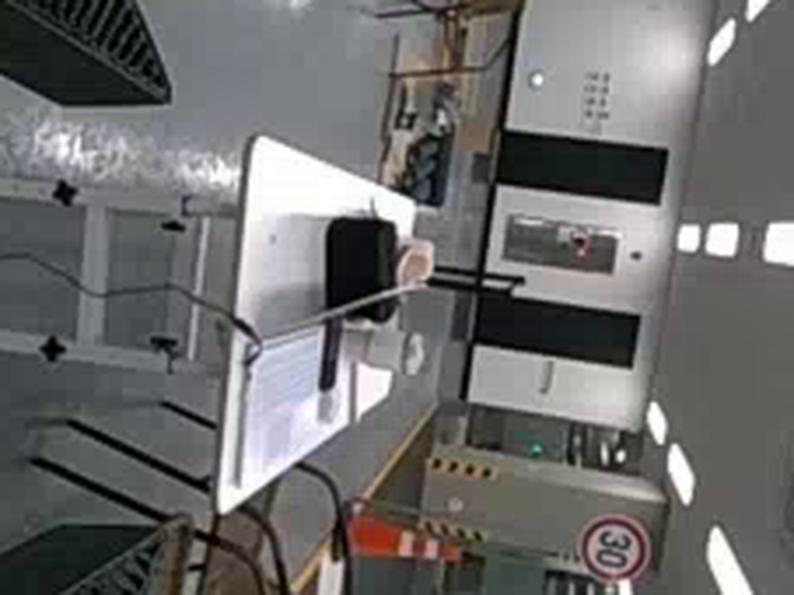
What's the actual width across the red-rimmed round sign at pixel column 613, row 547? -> roughly 41.9cm
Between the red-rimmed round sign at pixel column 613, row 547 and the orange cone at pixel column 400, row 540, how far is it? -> That's roughly 135.9cm.
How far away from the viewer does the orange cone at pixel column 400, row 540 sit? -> Roughly 479.1cm from the viewpoint.
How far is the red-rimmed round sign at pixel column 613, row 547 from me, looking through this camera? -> Looks like 482.0cm.
